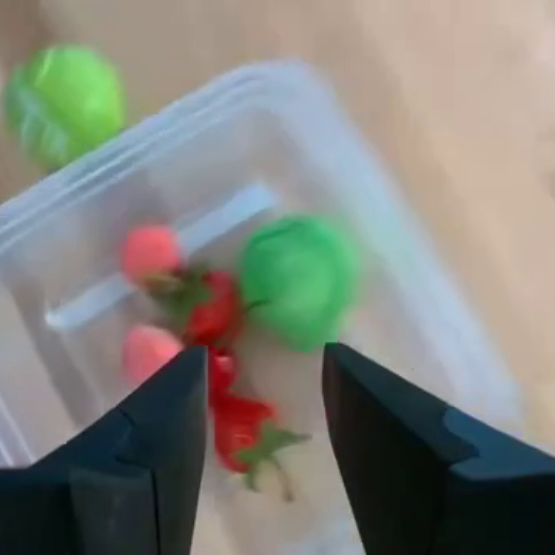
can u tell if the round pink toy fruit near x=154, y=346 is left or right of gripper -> left
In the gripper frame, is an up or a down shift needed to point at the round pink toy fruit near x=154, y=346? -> down
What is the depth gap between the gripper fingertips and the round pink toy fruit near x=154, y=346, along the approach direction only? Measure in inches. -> 4 in
